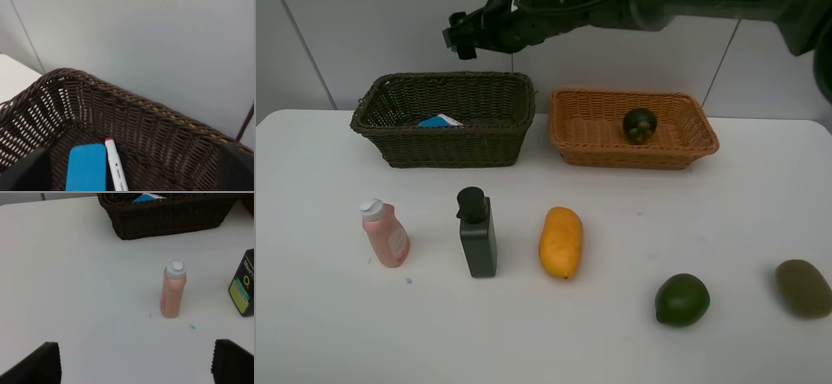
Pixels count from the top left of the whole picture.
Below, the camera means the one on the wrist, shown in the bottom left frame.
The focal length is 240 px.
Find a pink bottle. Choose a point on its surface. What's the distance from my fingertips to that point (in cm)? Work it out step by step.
Where the fingertips would meet: at (135, 348), depth ≈ 12.4 cm
Pink bottle: at (173, 293), depth ≈ 36.2 cm
Forward = object depth − fingertip depth = 36.2 − 12.4 = 23.8 cm
Right of the fingertips ≈ 6.3 cm
Down from the fingertips ≈ -2.6 cm
Straight-line distance = √(forward² + right² + down²) = √(23.8² + 6.3² + (-2.6)²) = 24.8 cm
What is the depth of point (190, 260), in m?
0.514
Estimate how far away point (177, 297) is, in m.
0.371
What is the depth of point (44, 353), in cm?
10.5
